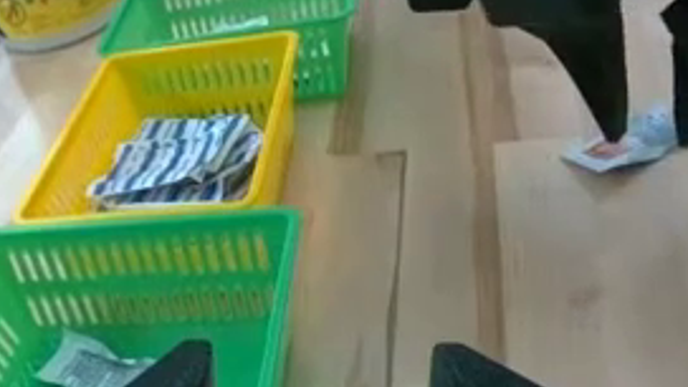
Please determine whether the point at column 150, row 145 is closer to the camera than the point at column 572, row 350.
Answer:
no
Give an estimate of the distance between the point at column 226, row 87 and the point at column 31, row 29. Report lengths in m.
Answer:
about 0.235 metres
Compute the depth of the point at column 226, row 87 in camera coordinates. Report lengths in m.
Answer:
about 0.461 metres
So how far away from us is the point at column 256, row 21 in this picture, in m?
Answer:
about 0.557 metres
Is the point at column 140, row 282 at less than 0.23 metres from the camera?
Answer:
no
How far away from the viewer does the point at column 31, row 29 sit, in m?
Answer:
about 0.608 metres
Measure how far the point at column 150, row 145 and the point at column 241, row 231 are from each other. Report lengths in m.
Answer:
about 0.133 metres
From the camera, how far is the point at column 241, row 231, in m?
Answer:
about 0.326 metres
